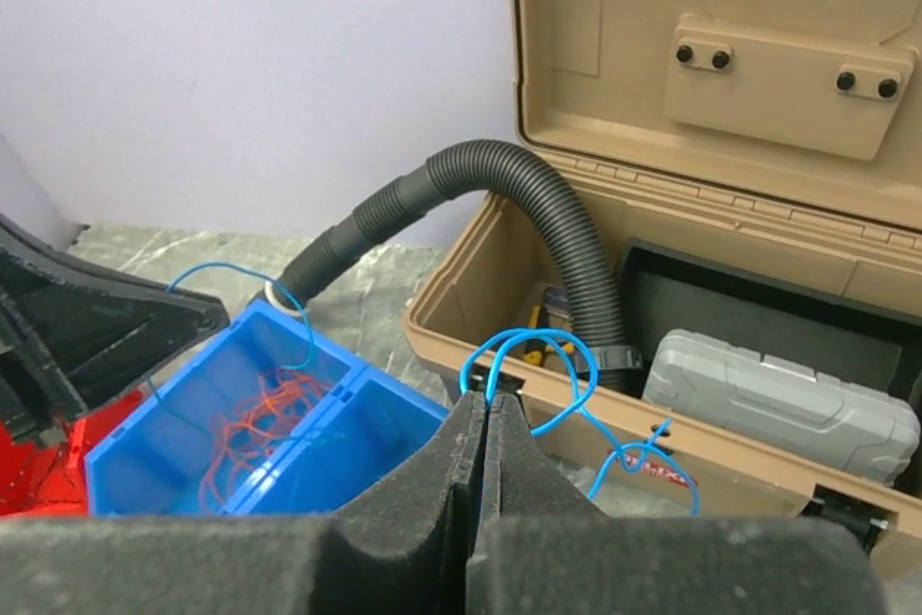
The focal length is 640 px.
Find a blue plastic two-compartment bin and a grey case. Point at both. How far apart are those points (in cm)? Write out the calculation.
Blue plastic two-compartment bin: pixel (374, 420), depth ≈ 59.6 cm
Grey case: pixel (750, 393), depth ≈ 48.7 cm
Offset in the image plane ≈ 31.3 cm
Depth offset = 59.6 - 48.7 = 10.9 cm
Total distance = sqrt(offset in the image plane^2 + depth offset^2) = sqrt(31.3^2 + 10.9^2) = 33.1 cm
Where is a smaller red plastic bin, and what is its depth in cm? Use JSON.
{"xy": [13, 478], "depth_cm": 63.3}
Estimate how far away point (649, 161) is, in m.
0.591
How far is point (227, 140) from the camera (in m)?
0.741
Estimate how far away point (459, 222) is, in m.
0.772
